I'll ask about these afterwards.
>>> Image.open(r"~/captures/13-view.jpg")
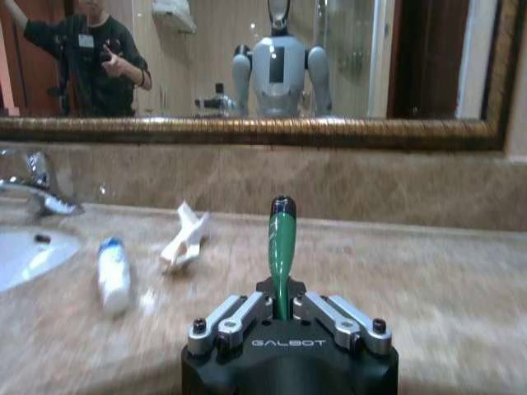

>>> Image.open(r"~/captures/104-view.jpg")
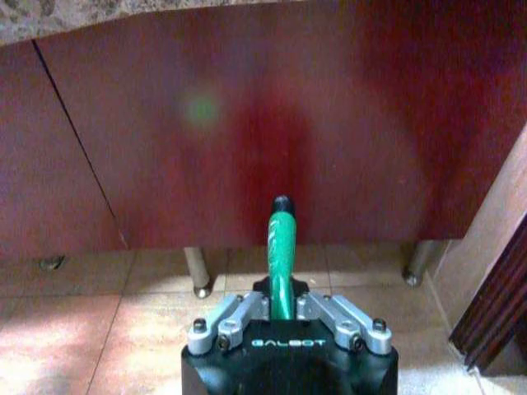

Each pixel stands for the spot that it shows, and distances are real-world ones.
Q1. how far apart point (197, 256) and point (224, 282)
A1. 5.2 in

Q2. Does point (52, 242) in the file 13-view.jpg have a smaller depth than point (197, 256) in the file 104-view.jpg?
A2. yep

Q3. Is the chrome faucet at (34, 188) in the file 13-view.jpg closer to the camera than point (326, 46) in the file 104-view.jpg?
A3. nope

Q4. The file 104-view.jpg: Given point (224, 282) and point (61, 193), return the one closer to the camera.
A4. point (61, 193)

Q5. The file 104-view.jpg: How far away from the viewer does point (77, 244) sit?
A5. 23.9 in

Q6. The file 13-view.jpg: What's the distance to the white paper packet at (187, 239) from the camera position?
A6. 17.7 in

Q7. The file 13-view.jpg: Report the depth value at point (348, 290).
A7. 14.7 in

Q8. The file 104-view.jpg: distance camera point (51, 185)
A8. 20.6 in

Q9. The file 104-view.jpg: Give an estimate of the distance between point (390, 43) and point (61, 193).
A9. 24.7 in

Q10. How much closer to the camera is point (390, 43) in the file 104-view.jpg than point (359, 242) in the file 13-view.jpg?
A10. 4.8 in

